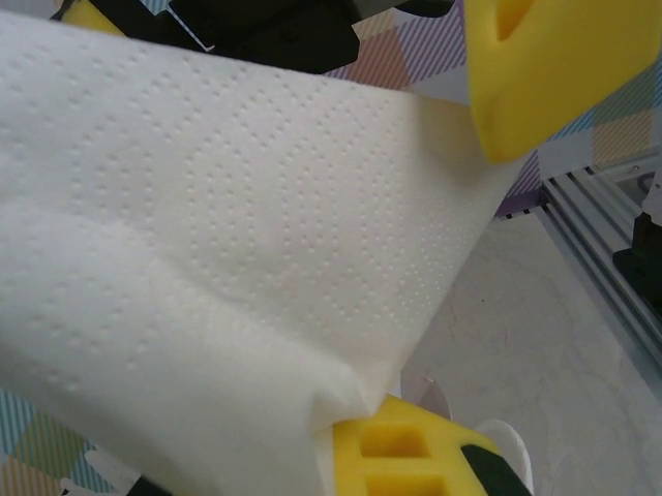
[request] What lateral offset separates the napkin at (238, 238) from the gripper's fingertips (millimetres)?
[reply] Left 12 mm
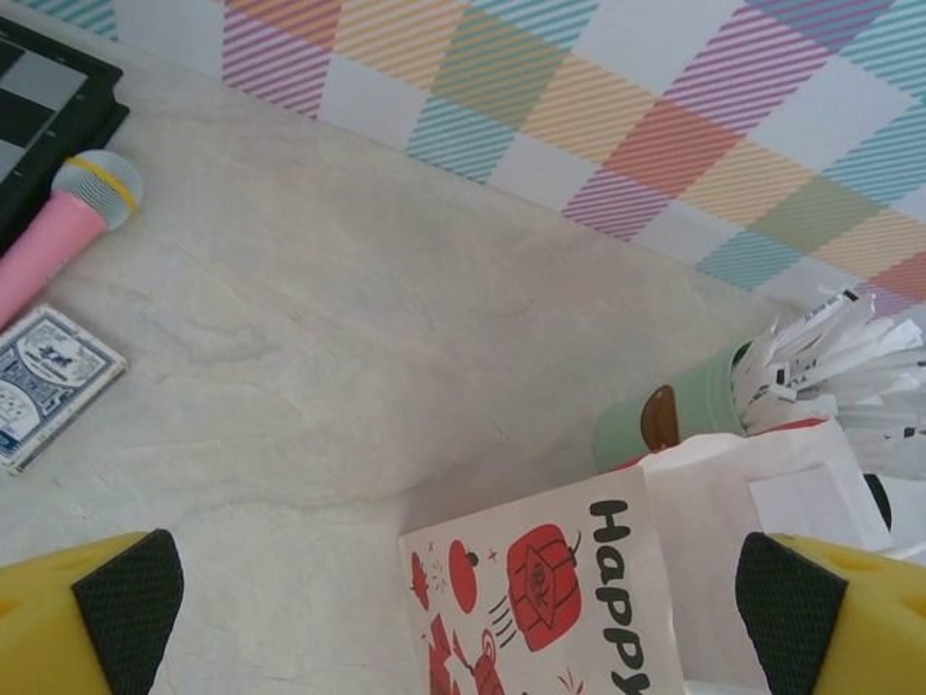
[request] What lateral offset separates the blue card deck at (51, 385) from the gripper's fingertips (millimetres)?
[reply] Left 253 mm
